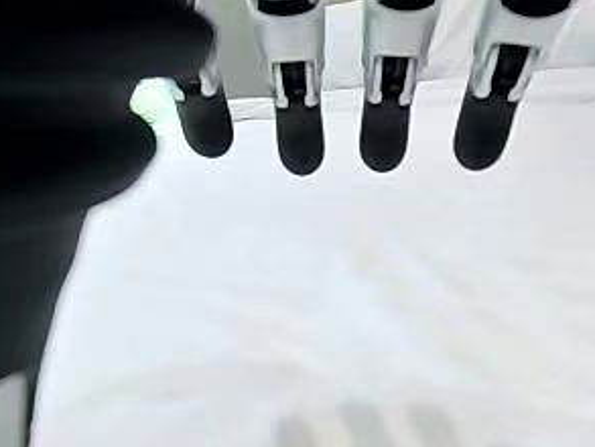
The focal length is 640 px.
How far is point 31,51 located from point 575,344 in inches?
10.08

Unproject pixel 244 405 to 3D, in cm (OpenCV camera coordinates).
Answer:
(-2.0, 7.0, 24.3)

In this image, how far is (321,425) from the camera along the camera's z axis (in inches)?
8.91

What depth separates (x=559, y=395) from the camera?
0.757ft

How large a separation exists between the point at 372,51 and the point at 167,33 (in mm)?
113

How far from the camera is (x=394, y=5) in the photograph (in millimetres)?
149

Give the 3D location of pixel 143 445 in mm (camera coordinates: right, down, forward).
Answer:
(-55, 80, 227)

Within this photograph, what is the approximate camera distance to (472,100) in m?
0.165

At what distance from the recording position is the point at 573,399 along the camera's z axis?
22.7cm

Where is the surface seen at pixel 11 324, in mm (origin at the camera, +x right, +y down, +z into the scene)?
(-29, 10, 64)

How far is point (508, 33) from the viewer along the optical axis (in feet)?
0.466

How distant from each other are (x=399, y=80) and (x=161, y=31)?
11.6 centimetres

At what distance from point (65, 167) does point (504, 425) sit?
198mm

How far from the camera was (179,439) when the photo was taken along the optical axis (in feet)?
0.749

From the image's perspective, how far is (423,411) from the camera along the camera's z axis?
0.228 meters

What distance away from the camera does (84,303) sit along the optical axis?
0.341 m

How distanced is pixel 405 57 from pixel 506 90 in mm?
27
